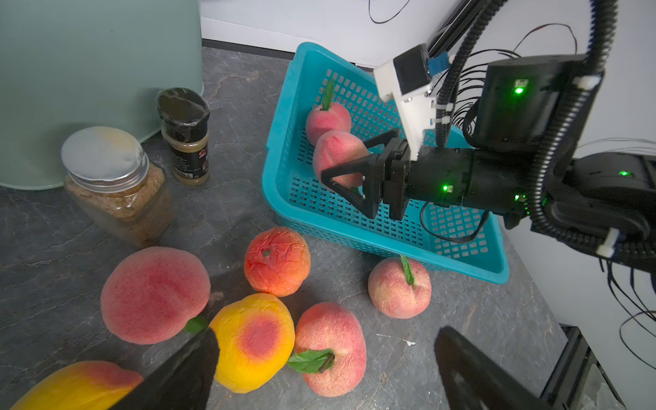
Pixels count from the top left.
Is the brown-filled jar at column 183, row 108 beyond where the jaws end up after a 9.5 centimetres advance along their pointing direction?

Yes.

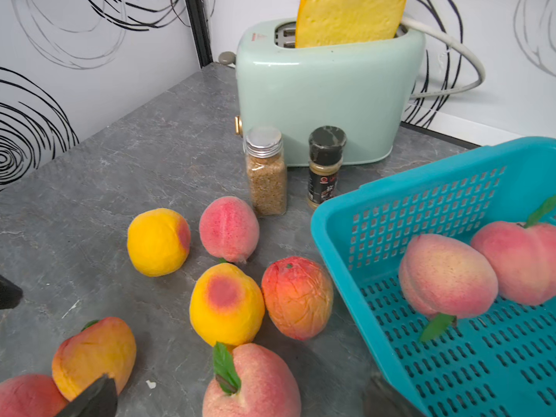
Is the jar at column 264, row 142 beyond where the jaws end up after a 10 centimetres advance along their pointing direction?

Yes.

